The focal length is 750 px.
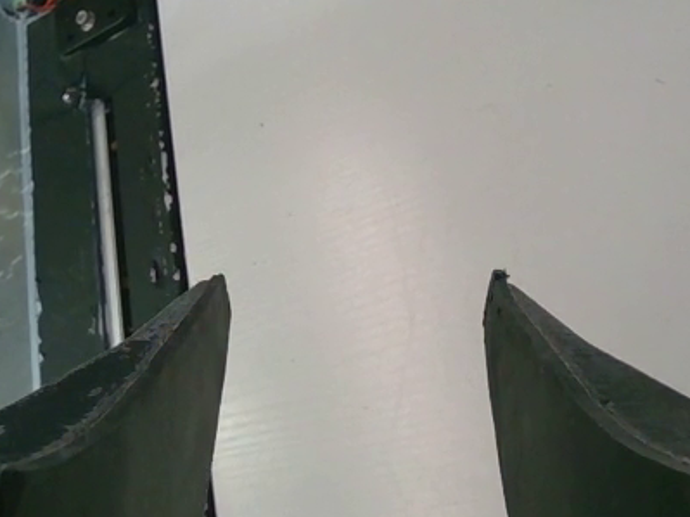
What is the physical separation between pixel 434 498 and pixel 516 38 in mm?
225

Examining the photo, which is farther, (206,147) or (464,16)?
(206,147)

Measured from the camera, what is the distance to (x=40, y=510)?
2.49 inches

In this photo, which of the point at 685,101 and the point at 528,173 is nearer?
the point at 685,101

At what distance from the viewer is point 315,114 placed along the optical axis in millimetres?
418

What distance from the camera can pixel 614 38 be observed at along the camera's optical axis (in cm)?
33.9

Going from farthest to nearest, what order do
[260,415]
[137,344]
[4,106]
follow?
[4,106]
[260,415]
[137,344]

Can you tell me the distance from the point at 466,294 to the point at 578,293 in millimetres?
53

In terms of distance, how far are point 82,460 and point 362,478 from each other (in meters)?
0.31

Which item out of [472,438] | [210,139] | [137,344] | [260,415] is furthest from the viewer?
[210,139]

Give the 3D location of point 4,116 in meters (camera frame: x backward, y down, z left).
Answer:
(-0.552, -0.105, 0.252)

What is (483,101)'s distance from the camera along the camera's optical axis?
1.207 feet

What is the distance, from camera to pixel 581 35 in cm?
34.7

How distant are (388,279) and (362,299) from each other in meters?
0.02

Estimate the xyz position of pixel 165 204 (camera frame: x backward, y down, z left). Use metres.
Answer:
(-0.462, -0.033, 0.110)

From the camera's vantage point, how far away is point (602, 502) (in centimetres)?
7.9

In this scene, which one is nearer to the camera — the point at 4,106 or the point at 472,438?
the point at 472,438

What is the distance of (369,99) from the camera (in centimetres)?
40.2

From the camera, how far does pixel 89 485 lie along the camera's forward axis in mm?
74

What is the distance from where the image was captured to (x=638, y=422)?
0.08 metres

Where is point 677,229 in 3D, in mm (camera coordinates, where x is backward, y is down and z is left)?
(-314, -13, -142)

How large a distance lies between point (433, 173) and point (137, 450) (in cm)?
30.2

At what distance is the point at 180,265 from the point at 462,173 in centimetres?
18.3
